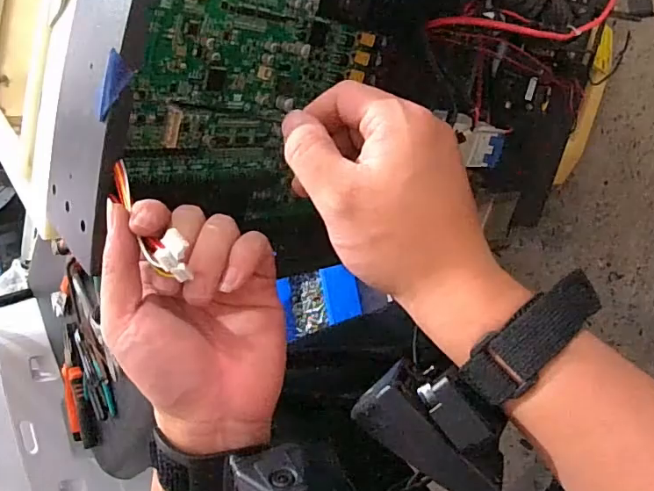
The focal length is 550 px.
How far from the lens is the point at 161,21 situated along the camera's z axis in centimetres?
27.1

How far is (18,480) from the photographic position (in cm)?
85.9

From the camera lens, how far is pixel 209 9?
29.1 cm

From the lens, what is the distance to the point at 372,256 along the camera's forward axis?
0.216 m

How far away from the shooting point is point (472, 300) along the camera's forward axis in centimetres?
20.5

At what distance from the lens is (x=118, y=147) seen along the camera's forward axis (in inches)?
10.04

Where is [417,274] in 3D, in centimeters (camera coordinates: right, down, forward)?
(3.6, 1.2, 21.4)

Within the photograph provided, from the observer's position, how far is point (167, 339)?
9.20 inches

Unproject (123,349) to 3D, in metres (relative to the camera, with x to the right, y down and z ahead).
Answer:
(-0.093, 0.048, 0.232)

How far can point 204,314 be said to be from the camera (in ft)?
0.868

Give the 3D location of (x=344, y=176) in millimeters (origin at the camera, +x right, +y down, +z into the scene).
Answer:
(7, -27, 216)

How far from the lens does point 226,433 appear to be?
247mm
